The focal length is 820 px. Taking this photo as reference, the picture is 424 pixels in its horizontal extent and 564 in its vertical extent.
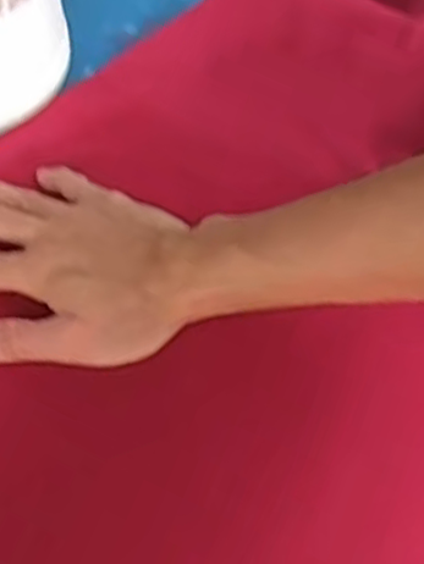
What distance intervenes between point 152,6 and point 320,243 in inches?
13.10

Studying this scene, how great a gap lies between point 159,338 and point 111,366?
2.9 centimetres

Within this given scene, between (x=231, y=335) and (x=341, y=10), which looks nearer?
(x=231, y=335)

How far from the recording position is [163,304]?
41.6cm

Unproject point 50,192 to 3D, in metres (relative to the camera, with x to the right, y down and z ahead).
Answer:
(-0.097, -0.054, 0.490)

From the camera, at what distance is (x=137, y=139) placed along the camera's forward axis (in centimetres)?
52.1

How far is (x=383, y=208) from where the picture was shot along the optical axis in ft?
1.136

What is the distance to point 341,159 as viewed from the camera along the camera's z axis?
0.508m

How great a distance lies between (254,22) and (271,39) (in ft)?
0.056

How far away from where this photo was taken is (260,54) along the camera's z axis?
22.19 inches

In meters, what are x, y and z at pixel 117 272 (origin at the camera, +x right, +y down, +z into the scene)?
(-0.048, -0.005, 0.416)

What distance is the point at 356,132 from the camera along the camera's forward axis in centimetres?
51.2

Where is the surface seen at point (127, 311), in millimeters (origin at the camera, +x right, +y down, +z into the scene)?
(-43, 15, 414)

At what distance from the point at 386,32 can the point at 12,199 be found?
270 mm

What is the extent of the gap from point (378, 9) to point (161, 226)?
22.9 cm

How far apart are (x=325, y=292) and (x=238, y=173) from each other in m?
0.163

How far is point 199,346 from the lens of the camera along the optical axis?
415 millimetres

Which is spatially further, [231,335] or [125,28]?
[125,28]

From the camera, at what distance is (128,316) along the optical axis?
0.414m

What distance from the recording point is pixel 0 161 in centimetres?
50.4
